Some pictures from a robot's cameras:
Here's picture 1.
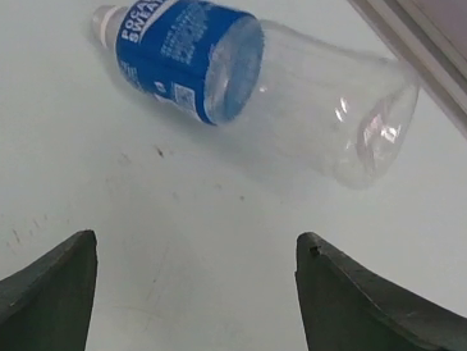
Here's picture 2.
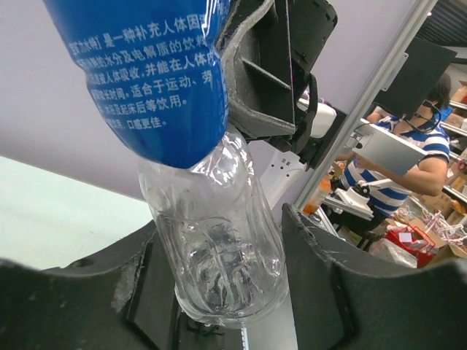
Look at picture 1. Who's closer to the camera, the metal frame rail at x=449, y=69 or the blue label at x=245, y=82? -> The nearer one is the blue label.
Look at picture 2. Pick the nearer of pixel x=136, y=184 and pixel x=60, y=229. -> Pixel x=60, y=229 is closer to the camera.
